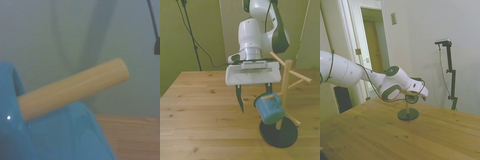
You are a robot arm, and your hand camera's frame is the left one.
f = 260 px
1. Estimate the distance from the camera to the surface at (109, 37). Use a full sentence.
Seen from the camera, the surface at (109, 37) lies at a depth of 70.2cm.
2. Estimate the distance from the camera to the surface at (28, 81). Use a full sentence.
Seen from the camera, the surface at (28, 81) lies at a depth of 79.6cm.
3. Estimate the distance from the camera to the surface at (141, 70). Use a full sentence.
Seen from the camera, the surface at (141, 70) lies at a depth of 76.4cm.
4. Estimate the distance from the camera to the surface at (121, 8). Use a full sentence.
Seen from the camera, the surface at (121, 8) lies at a depth of 65.6cm.
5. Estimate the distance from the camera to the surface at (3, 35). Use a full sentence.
Seen from the camera, the surface at (3, 35) lies at a depth of 70.9cm.
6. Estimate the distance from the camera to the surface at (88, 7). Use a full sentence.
Seen from the camera, the surface at (88, 7) lies at a depth of 65.7cm.
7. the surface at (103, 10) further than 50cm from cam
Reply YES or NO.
YES
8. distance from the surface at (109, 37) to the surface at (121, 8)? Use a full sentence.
The distance separating the surface at (109, 37) and the surface at (121, 8) is roughly 8.2cm.
